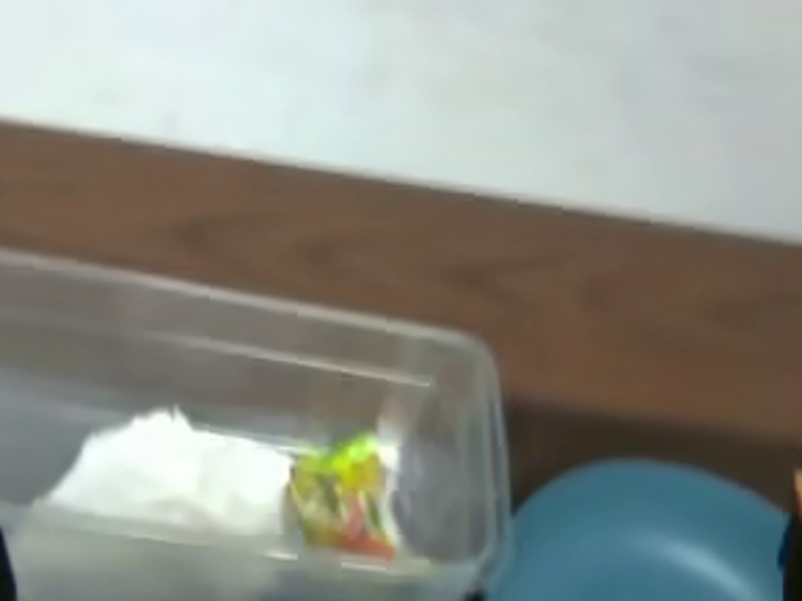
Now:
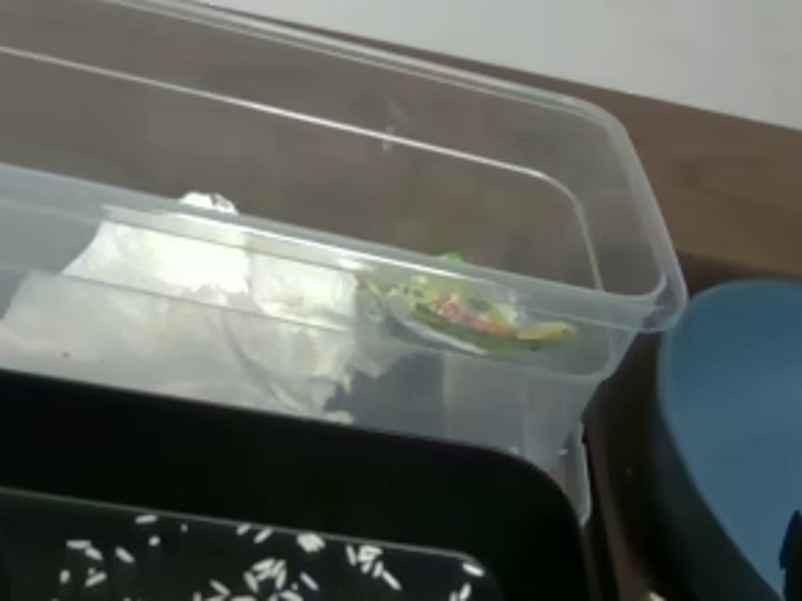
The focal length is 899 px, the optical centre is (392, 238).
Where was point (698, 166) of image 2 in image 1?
[605, 286]
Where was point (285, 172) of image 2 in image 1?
[230, 380]
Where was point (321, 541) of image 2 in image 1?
out of view
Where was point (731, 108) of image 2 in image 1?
[645, 214]
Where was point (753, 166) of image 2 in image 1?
[656, 279]
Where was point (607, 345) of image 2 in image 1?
[450, 591]
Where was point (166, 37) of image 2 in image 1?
[128, 297]
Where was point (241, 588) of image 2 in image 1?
out of view
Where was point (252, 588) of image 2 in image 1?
out of view
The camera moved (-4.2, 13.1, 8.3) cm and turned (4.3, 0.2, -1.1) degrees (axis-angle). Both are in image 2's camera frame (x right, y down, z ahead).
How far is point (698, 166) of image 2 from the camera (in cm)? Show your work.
Match in image 1: (605, 286)
Lens distortion: small
Without the rotation = (605, 286) rotated by (-4.3, -0.2, 1.1) degrees = (602, 358)
Parallax in y = 358 - 166 = 192 px
Pixels from centre = 358 - 238 = 120 px
Depth = (focal length * move down - pixels from centre * move ahead) / parallax = (899 * 13.1 - 120 * 8.3) / 192 = (11776.9 - 996) / 192 = 10780.9 / 192 = 56.2 cm
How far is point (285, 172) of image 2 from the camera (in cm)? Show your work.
Match in image 1: (230, 380)
Lens distortion: small
Without the rotation = (230, 380) rotated by (-4.3, -0.2, 1.1) degrees = (221, 447)
Parallax in y = 447 - 172 = 275 px
Pixels from centre = 447 - 238 = 209 px
Depth = (focal length * move down - pixels from centre * move ahead) / parallax = (899 * 13.1 - 209 * 8.3) / 275 = (11776.9 - 1734.7) / 275 = 10042.2 / 275 = 36.5 cm
